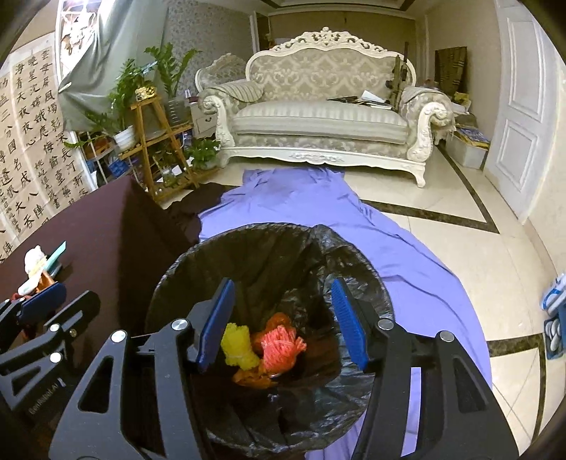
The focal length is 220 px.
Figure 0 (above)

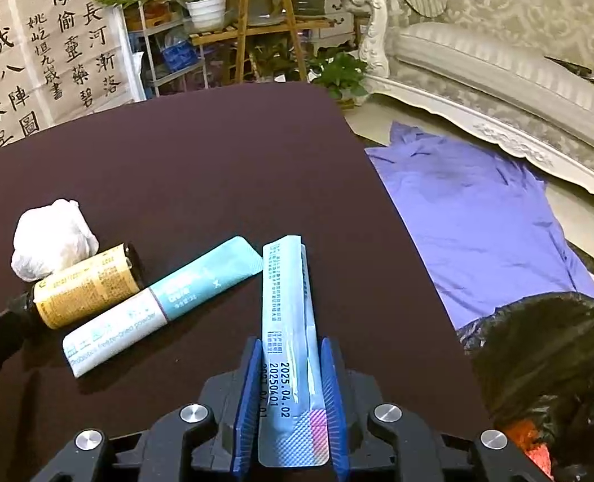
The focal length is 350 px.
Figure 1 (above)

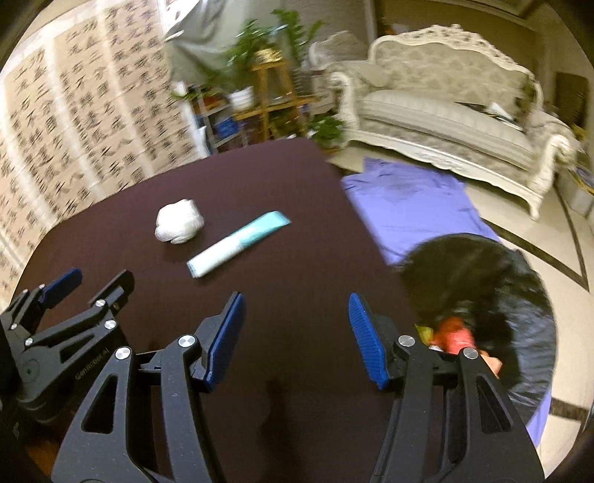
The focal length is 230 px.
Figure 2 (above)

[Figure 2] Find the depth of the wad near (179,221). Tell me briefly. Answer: 204 millimetres, roughly.
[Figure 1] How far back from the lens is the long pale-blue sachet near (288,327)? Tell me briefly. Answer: I'd estimate 122 millimetres.
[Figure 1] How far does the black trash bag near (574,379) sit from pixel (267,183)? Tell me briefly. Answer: ~325 millimetres
